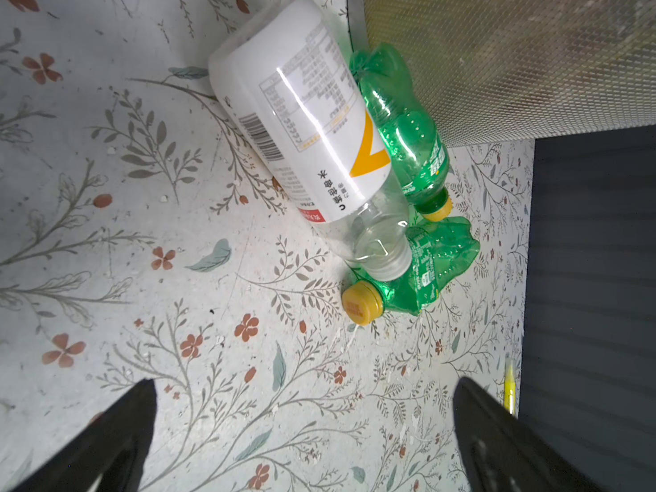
**Question:** Please state the horizontal and vertical adjustment that aligns the gripper's axis with the bin near 522,50.
**Answer:** 13.4 cm right, 9.5 cm up

**Question:** Report the depth value at the white-labelled bottle near 305,128.
**Answer:** 14.5 cm

**Question:** How far must I push the gripper forward so the fingertips line up with the crushed green bottle near 441,253?
**Answer:** 17.3 cm

**Question:** State the lateral offset of the white-labelled bottle near 305,128 with respect to the gripper tips.
**Answer:** 0.3 cm right

**Question:** how far ahead of the gripper tips is the bin near 522,50 along its axis
**Answer:** 14.0 cm

**Question:** What's the horizontal offset of the crushed green bottle near 441,253 from the tool tip in this view?
**Answer:** 13.0 cm right

**Question:** What vertical offset, in the gripper frame, lies between the white-labelled bottle near 305,128 and the gripper's approach axis?
**Answer:** 6.2 cm up

